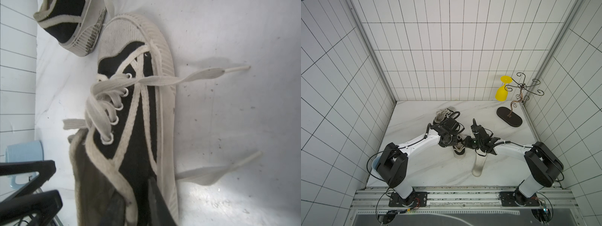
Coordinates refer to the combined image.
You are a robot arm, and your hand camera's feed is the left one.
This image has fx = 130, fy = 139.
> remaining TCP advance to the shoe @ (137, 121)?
The gripper's remaining advance to be level with the shoe @ (137, 121) is 26 millimeters.
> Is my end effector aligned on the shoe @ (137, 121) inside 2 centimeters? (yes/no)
no
